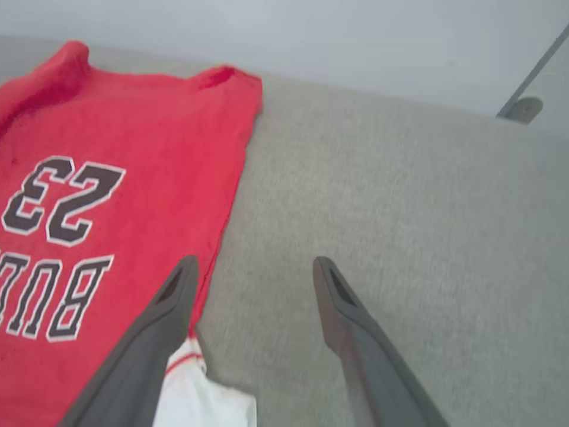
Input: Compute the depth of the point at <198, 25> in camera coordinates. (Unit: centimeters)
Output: 46.5 centimeters
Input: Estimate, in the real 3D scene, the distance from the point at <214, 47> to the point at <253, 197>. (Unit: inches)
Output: 14.9 inches
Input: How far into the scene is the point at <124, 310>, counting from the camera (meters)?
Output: 0.202 meters
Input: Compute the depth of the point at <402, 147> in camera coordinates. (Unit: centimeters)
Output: 29.1 centimeters
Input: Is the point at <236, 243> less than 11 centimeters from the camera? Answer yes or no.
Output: no
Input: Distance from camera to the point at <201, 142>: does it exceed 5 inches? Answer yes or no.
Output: yes
